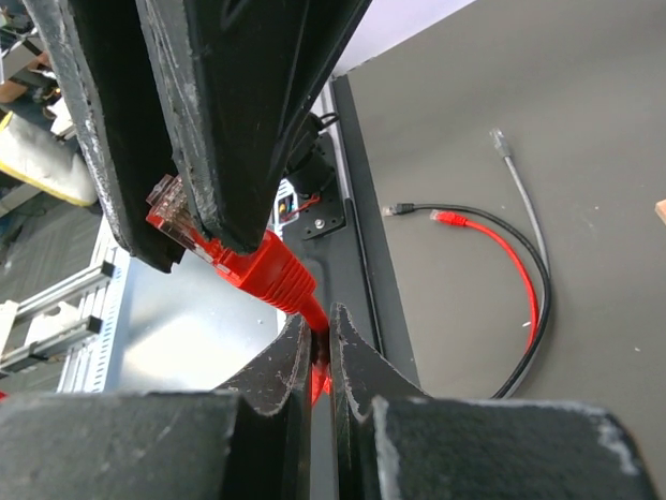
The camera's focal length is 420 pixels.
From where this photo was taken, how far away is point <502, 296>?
434 mm
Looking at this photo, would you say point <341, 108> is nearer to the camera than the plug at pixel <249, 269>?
Nope
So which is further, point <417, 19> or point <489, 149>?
Point <417, 19>
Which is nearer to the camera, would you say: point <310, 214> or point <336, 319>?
Point <336, 319>
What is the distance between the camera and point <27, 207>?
3134 mm
